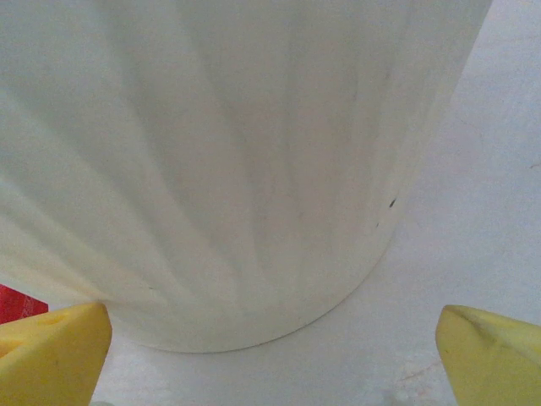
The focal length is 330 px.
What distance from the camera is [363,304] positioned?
157 millimetres

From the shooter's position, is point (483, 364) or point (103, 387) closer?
point (483, 364)

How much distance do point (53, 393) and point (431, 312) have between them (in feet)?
0.47

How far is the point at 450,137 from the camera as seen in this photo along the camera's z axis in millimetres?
216

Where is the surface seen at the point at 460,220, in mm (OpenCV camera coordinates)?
(103, 9, 178)

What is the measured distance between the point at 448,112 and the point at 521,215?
0.09 metres

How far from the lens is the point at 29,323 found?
7.8 cm

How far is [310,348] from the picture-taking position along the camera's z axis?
0.485 ft

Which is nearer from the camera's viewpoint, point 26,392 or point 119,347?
point 26,392

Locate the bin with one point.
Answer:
(237, 169)

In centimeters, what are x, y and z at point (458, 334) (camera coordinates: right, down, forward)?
(4.9, 3.4, 8.4)

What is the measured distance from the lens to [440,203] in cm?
18.6

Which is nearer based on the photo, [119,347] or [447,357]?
[447,357]

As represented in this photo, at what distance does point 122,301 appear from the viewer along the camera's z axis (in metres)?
0.10

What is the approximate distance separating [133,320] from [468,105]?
248mm

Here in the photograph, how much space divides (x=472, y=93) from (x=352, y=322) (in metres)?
0.20

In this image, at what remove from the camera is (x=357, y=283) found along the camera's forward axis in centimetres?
15.0

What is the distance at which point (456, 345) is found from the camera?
86mm
